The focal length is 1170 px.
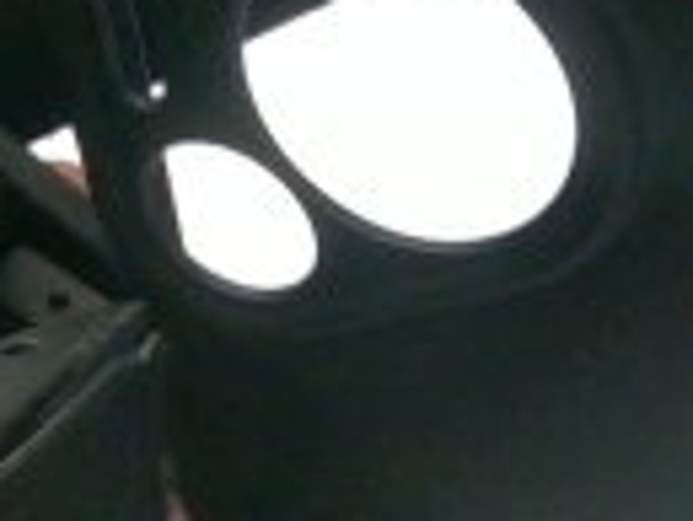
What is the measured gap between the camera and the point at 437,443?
0.145 metres

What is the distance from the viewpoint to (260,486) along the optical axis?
16.0cm

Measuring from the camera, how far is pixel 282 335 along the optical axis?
0.478 feet

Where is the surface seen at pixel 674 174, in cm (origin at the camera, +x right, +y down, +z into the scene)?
(3.3, -0.9, 11.3)

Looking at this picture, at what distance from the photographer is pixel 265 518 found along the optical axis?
16.3cm

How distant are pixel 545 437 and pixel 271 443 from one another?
38 millimetres

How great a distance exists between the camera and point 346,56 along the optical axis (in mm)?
470

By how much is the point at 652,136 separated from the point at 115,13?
2.35 inches

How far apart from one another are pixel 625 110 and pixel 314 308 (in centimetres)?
4.8

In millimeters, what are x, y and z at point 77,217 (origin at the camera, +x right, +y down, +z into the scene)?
(-41, -6, 190)

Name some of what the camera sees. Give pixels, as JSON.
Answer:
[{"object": "case", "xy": [658, 276]}]

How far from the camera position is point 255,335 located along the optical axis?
14.7 centimetres

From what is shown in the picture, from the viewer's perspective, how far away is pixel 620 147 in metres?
0.113

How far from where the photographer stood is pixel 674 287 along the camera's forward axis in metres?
0.120
